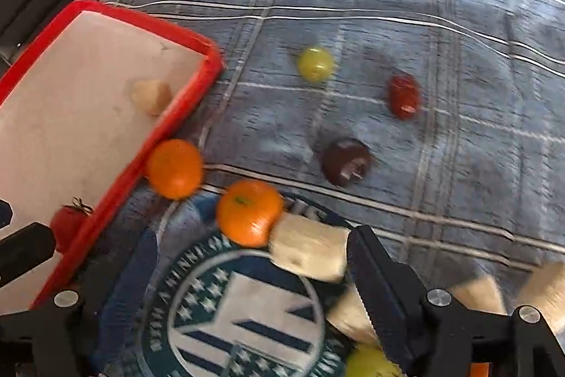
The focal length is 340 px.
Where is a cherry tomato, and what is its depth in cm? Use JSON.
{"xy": [402, 86], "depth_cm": 19.3}
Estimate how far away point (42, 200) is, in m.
0.227
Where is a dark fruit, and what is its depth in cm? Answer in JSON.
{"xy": [346, 161], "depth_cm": 17.6}
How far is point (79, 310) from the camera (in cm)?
6.8
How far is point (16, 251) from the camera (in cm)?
12.0
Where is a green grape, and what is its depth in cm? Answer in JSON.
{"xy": [371, 376], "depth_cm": 11.6}
